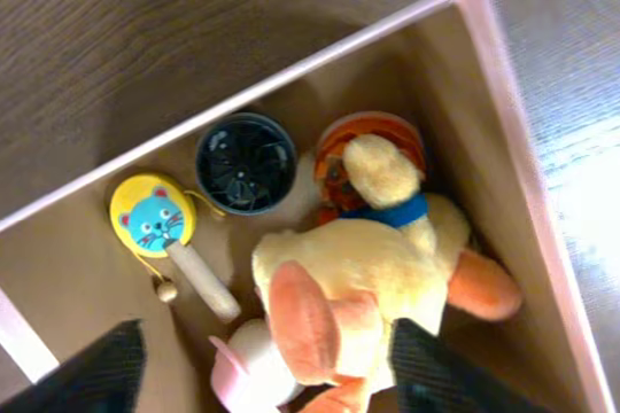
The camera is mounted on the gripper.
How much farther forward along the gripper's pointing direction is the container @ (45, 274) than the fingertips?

5.8 cm.

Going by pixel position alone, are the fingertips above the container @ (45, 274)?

No.

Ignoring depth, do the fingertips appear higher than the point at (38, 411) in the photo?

Yes.

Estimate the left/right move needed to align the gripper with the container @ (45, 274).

That's 9.5 cm to the left.

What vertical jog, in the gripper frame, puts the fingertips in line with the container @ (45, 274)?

Move 2.3 cm down.

